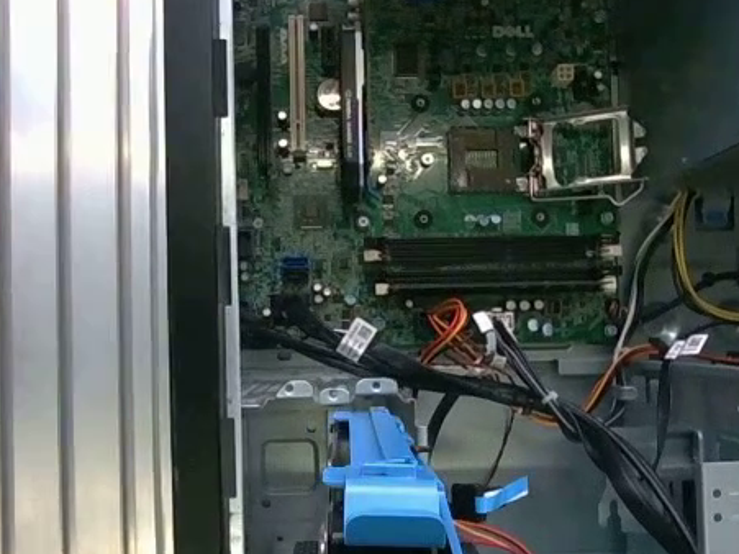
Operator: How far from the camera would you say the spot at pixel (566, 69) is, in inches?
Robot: Approx. 16.8 inches.
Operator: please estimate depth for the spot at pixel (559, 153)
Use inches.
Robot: Approx. 16.9 inches.
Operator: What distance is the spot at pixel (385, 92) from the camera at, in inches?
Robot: Approx. 16.9 inches.
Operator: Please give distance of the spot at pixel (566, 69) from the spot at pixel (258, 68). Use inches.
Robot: Approx. 7.7 inches.
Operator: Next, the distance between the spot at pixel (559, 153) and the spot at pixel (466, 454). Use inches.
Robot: Approx. 8.1 inches.
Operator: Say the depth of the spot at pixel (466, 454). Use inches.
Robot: Approx. 16.8 inches.
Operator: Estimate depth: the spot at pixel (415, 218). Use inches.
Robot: Approx. 16.5 inches.
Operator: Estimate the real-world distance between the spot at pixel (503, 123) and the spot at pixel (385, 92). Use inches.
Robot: Approx. 3.1 inches.
